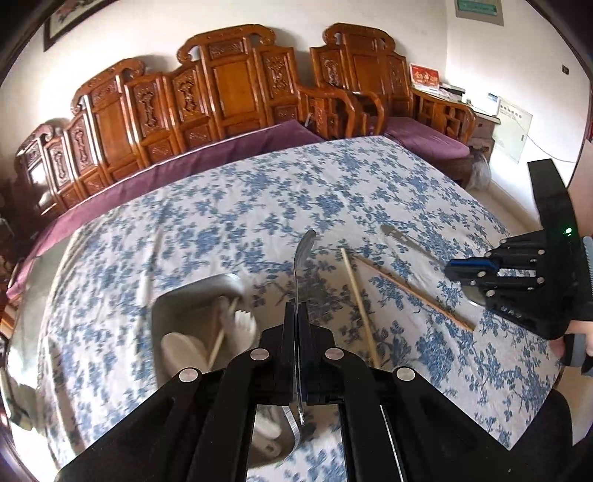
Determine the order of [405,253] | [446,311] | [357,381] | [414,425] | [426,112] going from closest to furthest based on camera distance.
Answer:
[414,425] → [357,381] → [446,311] → [405,253] → [426,112]

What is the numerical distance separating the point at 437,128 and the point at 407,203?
3.674ft

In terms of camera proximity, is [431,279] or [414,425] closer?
[414,425]

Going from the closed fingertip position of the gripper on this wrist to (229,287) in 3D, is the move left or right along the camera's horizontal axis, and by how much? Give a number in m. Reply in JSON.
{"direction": "left", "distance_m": 0.080}

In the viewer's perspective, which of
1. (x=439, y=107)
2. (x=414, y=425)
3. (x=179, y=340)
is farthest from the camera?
(x=439, y=107)

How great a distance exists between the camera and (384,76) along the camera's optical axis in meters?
1.049

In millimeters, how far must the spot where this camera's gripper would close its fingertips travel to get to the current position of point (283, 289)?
171

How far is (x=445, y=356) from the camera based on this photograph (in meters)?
0.212

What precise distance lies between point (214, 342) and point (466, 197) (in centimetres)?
57.8

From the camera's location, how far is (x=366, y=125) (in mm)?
809

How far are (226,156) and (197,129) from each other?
33.2 cm

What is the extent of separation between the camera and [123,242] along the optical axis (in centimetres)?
39.6

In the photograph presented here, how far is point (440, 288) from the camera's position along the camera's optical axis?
276 mm

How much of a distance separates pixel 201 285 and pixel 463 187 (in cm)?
143.2

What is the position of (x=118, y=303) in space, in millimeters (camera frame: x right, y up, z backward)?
(-302, -86, -293)

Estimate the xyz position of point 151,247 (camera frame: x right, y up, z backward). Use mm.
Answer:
(-275, 9, -372)

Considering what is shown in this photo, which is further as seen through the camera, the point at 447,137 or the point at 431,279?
the point at 447,137

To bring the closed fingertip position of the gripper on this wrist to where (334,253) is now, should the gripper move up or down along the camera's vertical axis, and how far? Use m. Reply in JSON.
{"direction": "up", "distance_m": 0.033}

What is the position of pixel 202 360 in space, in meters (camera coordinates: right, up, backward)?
(-0.100, -0.115, -0.209)

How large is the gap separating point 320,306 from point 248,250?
0.144 metres

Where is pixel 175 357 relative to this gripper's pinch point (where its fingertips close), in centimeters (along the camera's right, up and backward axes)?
(-12.7, -7.6, -6.7)

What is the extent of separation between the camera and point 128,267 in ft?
1.136

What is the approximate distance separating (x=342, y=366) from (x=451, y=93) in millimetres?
1933

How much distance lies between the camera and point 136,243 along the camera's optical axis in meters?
0.388

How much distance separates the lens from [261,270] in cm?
32.2

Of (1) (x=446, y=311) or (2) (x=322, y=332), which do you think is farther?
(1) (x=446, y=311)

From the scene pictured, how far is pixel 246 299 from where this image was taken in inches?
11.33
